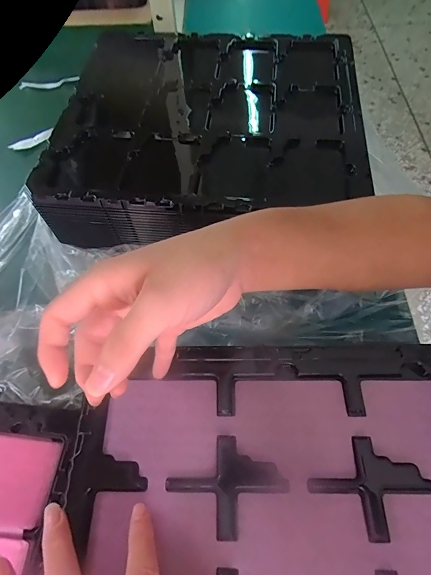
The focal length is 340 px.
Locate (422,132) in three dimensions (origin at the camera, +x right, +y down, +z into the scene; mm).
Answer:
(950, -709, 1568)

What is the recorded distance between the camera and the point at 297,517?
24.4 centimetres

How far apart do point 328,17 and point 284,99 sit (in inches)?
82.50

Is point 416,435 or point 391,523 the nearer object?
point 391,523

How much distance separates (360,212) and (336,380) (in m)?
0.140

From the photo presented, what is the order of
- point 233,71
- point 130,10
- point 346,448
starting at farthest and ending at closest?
point 130,10 → point 233,71 → point 346,448

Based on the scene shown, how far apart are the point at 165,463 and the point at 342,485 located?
0.132 meters

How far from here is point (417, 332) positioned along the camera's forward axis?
1.299ft

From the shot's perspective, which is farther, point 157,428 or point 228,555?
point 157,428

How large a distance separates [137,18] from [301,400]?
35.90 inches

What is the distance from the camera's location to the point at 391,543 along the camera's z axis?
0.765 feet

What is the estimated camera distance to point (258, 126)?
1.352 ft

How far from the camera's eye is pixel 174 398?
0.283 m

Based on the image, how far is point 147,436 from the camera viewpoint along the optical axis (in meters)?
0.270

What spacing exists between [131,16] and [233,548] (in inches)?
39.48

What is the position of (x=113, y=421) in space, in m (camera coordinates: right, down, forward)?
(-0.082, 0.107, 0.274)

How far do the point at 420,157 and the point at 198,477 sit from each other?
170.2 cm

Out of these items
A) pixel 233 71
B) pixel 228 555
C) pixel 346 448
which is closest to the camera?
pixel 228 555

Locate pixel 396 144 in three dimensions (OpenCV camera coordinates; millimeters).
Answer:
(816, -643, 1539)

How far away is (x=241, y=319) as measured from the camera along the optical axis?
373 mm

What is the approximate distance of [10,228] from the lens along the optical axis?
0.481m

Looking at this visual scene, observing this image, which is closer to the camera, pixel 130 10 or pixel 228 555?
pixel 228 555

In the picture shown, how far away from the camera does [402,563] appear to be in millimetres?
227
